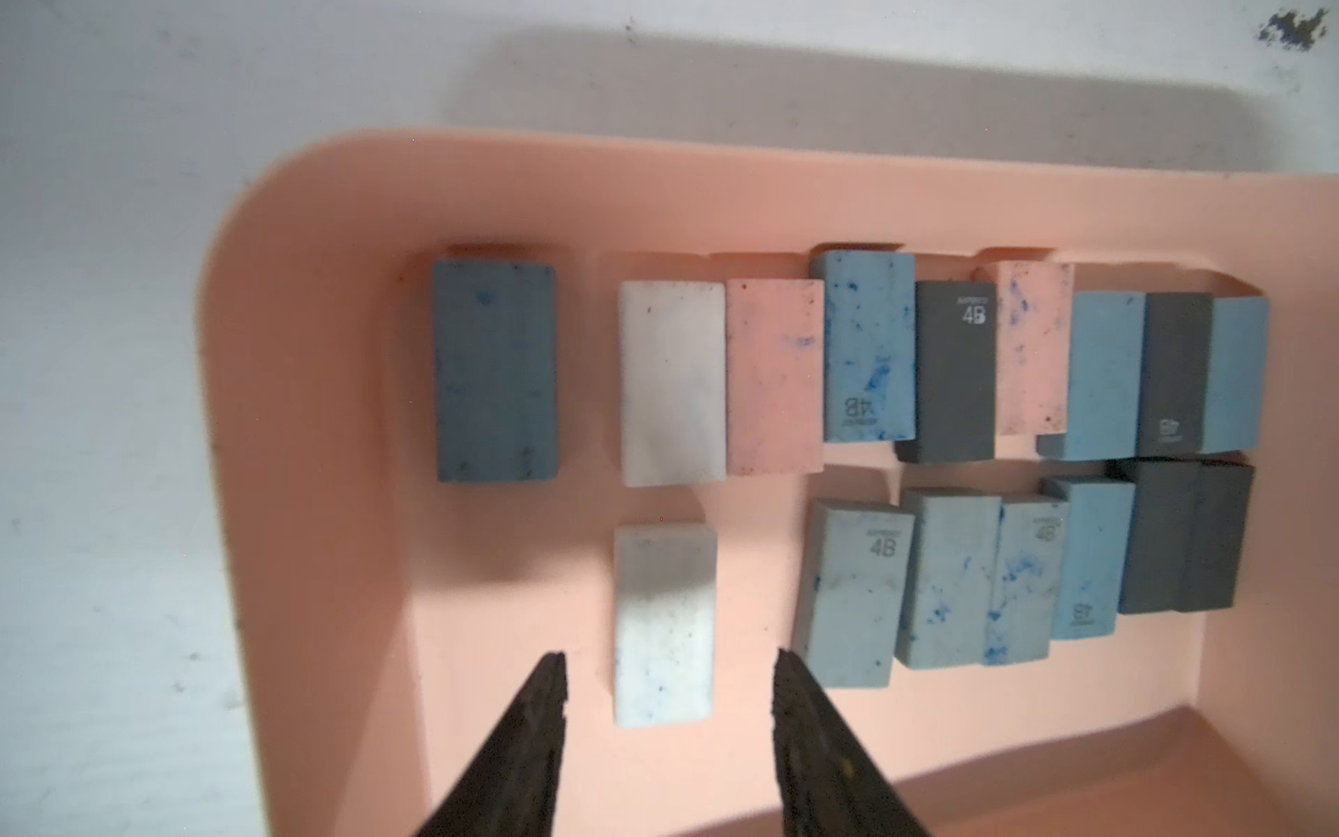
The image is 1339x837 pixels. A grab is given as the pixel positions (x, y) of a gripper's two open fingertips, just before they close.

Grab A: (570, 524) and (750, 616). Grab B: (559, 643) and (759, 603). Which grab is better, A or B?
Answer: B

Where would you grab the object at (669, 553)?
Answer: [[571, 626], [748, 609]]

